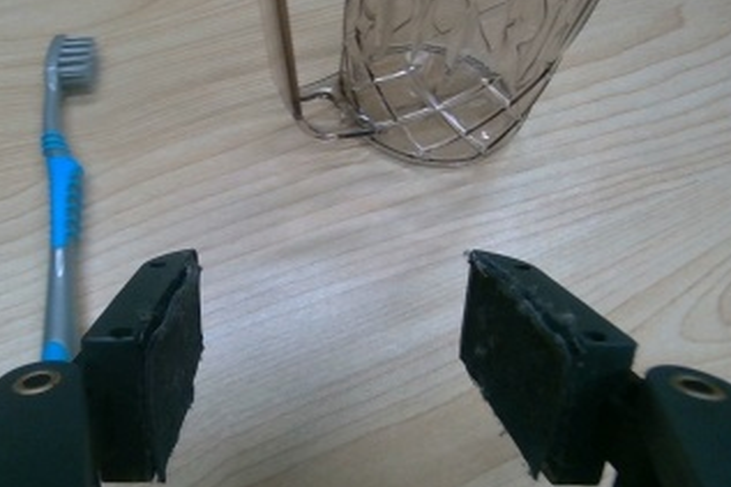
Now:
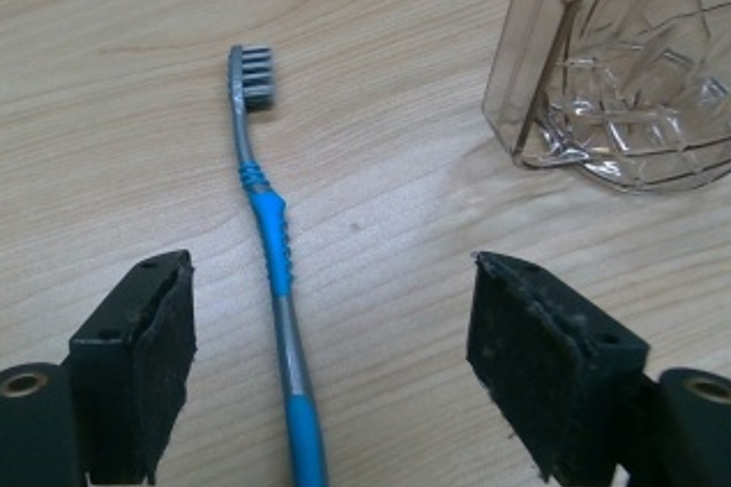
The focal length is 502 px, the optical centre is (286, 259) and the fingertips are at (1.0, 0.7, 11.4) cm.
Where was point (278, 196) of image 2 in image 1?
[74, 161]
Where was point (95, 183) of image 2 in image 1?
out of view
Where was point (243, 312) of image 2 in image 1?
[26, 272]
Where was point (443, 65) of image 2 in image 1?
[261, 61]
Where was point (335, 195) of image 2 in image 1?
[140, 166]
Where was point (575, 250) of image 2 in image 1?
[368, 212]
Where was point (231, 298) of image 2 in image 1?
[17, 260]
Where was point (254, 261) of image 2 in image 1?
[46, 225]
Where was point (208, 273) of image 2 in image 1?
out of view
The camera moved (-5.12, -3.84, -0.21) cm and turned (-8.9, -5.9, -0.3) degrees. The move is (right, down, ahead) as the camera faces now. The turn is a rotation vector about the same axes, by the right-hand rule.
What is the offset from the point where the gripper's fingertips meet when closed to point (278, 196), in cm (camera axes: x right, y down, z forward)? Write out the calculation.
Match in image 1: (74, 161)
Lens distortion: small
Without the rotation = (74, 161) rotated by (8.9, 5.9, 0.3) degrees = (126, 81)
Disparity in x = 126 - 278 = -152 px
Pixels from centre = 126 - 286 = -160 px
Depth = (focal length * move right - pixels from centre * move ahead) / disparity = (502 * (-5.12) - (-160) * (-0.21)) / (-152) = (-2570.24 - 33.6) / (-152) = -2603.84 / (-152) = 17.1 cm
Right of the camera = (x - centre x) * depth / focal length = (278 - 286) * 17.1 / 502 = -0.3 cm
Down from the camera = (y - centre y) * depth / focal length = (196 - 259) * 17.1 / 502 = -2.1 cm
Offset = (right, down, depth) - fingertips = (-0.3, -2.1, 17.1) - (1.0, 0.7, 11.4) = (-1.3, -2.8, 5.7) cm
If I closed now, would that point be between the fingertips? no
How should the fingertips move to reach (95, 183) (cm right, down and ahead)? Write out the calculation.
Match in image 1: out of view, so can't triangulate
Depth by eye ~ 18.8 cm
Right of the camera = (x - centre x) * depth / focal length = (95 - 286) * 18.8 / 502 = -7.2 cm
Down from the camera = (y - centre y) * depth / focal length = (183 - 259) * 18.8 / 502 = -2.8 cm
Offset = (right, down, depth) - fingertips = (-7.2, -2.8, 18.8) - (1.0, 0.7, 11.4) = (-8.2, -3.5, 7.4) cm
If I closed now, would that point be between the fingertips? no
